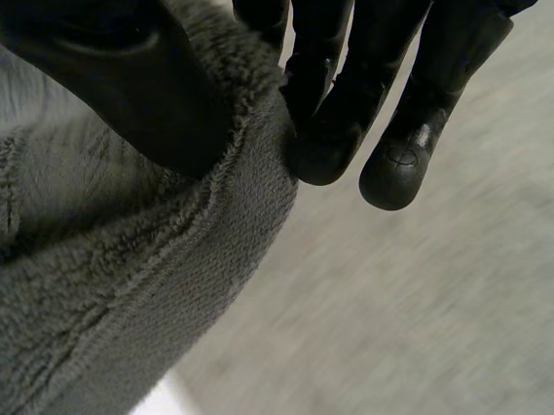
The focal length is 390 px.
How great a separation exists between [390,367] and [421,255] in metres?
0.156

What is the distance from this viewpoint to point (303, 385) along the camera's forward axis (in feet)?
1.717

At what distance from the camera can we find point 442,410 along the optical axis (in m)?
0.487

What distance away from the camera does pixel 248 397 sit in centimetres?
53.2

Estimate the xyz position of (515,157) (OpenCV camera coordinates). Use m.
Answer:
(0.337, -0.071, 0.546)

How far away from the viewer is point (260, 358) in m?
0.542

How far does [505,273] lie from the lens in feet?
1.675

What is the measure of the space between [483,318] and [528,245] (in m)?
0.115

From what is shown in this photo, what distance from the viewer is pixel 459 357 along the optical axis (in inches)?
19.59

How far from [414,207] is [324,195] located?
129mm

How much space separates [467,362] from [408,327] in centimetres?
8.2

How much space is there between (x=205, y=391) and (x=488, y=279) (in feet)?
1.379

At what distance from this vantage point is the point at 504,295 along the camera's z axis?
50.5 cm

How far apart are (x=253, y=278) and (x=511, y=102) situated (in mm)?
457

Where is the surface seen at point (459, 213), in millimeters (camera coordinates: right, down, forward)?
(254, 9, 539)

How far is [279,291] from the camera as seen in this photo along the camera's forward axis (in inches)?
21.98

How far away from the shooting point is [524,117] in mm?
555

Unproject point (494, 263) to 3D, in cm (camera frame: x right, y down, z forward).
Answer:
(29.1, 7.5, 51.6)
